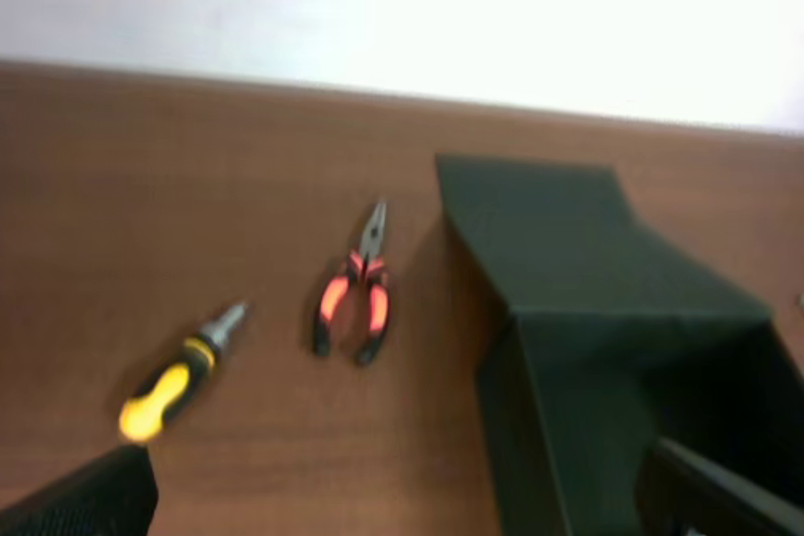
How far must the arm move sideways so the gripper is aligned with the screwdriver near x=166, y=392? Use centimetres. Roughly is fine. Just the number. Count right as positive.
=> -14
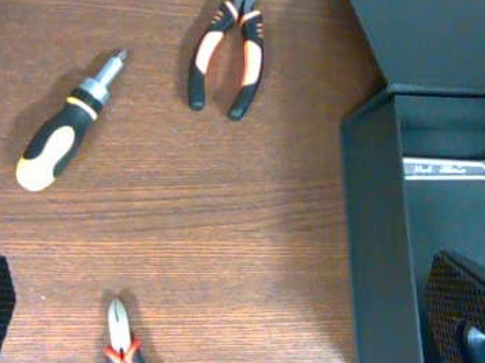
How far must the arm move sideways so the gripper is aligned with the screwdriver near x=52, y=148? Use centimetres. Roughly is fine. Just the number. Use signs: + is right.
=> -11
